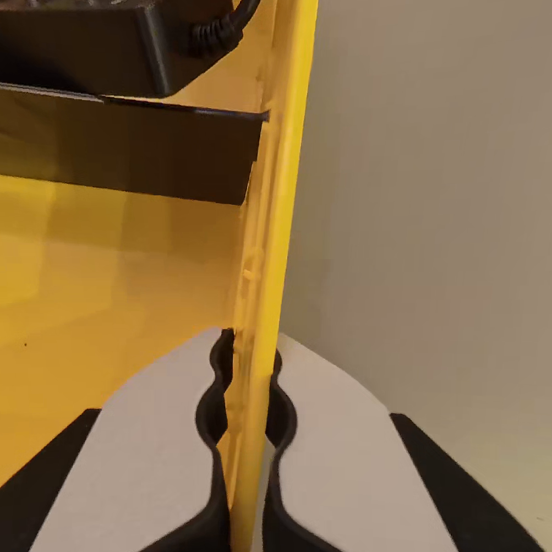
Who is nearer to the camera, the point at <225, 14> or the point at <398, 470>? Tell me briefly. I'd say the point at <398, 470>.
Quick check: how far is the point at <434, 451> from the point at <187, 452> (centimeters)? Tell me briefly. About 4.7 cm apart.
So how far away from us is the point at <205, 524> in this picture (centimeters)? Tell me briefly. The depth is 6.4 cm.
the point at <187, 452> vs the point at <53, 285>, which is further away
Tell me briefly. I think the point at <53, 285>.
Pick the farther one: the point at <303, 223> or the point at <434, 451>. Tell me briefly. I'd go with the point at <303, 223>.
Distance, the point at <398, 470> to the point at <205, 524> (centimeters)? Tell me briefly. ~3.6 cm
What is the Euclidean distance between the point at <225, 14> and the point at <303, 223> (centimeters)? Tell me briefly. Roughly 9.2 cm in a straight line.
